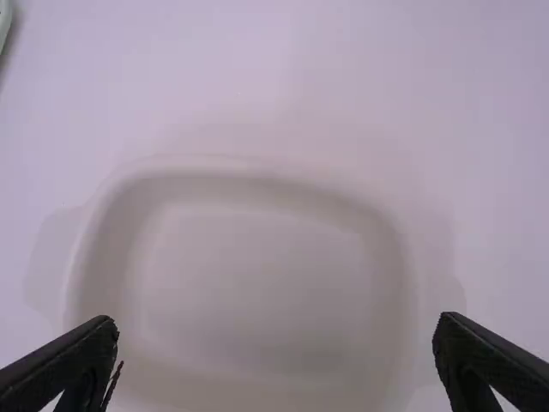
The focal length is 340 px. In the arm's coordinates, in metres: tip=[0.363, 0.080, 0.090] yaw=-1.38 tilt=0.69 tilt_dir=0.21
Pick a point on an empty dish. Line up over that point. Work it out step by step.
Empty dish: pixel (256, 275)
Where the gripper would land: (281, 309)
Offset right in the image ≈ -0.016 m
Offset up in the image ≈ 0.021 m
Image right, in the arm's axes = (cos(yaw), sin(yaw)) = (cos(-1.38), sin(-1.38)) = (0.190, -0.982)
Image up, in the arm's axes = (-sin(yaw), cos(yaw)) = (0.982, 0.190)
Move = offset right · image right + offset up · image up = -0.016 · (0.190, -0.982) + 0.021 · (0.982, 0.190) = (0.018, 0.020) m
Goal = tip + move = (0.363, 0.080) + (0.018, 0.020) = (0.381, 0.100) m
Length of the move = √(0.018² + 0.020²) = 0.027 m
Already lined up (within 0.02 m)? 0.027 ≥ 0.02, so no
